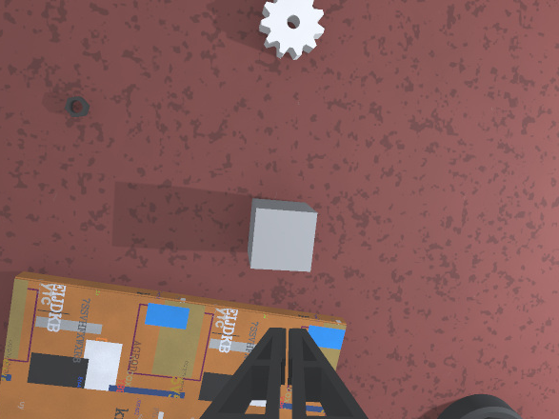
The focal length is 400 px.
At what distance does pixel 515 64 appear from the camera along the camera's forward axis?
312 mm

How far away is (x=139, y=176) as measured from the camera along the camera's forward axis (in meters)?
0.29

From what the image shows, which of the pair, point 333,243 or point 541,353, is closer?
point 333,243

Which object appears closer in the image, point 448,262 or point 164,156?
point 164,156

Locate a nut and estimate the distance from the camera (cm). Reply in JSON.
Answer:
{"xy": [70, 109], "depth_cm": 27.3}

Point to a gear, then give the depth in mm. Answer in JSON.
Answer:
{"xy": [295, 15], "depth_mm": 269}

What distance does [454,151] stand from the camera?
31.9cm

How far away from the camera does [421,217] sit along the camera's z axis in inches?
12.84

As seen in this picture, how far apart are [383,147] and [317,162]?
5.4cm

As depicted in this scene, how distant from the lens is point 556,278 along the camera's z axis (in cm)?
35.4

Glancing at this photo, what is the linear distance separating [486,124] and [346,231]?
14.4 cm

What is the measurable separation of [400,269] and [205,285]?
6.32 inches

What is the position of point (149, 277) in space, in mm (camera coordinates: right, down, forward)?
(-99, 52, 306)

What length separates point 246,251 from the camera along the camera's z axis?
0.31 metres

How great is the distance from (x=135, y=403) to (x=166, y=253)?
117 millimetres

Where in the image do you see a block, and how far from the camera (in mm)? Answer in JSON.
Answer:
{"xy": [281, 235], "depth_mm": 270}

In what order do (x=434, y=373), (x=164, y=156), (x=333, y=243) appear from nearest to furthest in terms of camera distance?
(x=164, y=156)
(x=333, y=243)
(x=434, y=373)

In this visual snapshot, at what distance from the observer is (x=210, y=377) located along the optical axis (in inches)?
12.39

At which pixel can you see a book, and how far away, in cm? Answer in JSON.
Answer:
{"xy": [129, 365], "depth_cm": 30.4}

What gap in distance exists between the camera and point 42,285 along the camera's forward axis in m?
0.28

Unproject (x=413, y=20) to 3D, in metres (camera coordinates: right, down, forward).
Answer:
(0.102, -0.144, 0.296)
